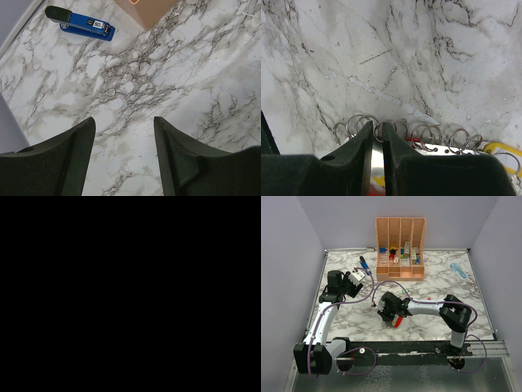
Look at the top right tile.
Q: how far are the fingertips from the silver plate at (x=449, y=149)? 7.2 cm.
